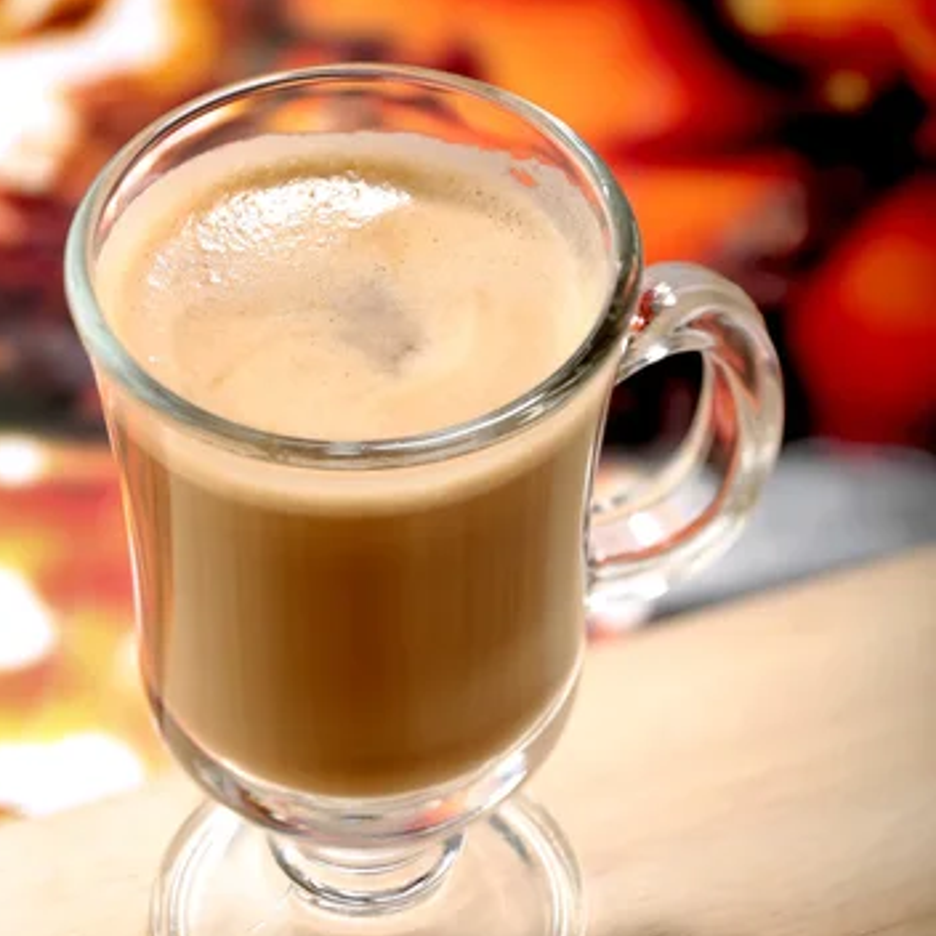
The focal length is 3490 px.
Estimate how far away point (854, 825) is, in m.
0.550
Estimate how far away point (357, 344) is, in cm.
47.4
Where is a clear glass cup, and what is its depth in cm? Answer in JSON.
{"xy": [442, 631], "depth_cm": 47.6}
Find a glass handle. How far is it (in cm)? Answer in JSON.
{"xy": [708, 450], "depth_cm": 52.8}
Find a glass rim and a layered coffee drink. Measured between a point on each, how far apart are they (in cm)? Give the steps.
Glass rim: pixel (347, 448), depth ≈ 44.4 cm
Layered coffee drink: pixel (352, 538), depth ≈ 45.7 cm
Gap in the image plane ≈ 1.1 cm
Depth gap = 45.7 - 44.4 = 1.3 cm
Straight-line distance = sqrt(gap in the image plane^2 + depth gap^2) = sqrt(1.1^2 + 1.3^2) = 1.7 cm
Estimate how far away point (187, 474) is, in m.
0.462
